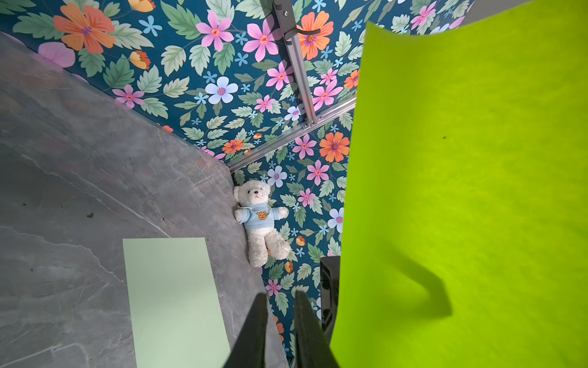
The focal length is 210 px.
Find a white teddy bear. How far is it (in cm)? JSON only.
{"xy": [256, 213], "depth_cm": 77.3}
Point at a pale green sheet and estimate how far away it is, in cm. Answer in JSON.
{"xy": [176, 317], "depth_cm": 37.7}
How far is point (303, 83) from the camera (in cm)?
60.2
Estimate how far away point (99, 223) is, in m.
0.318
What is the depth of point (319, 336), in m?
0.068
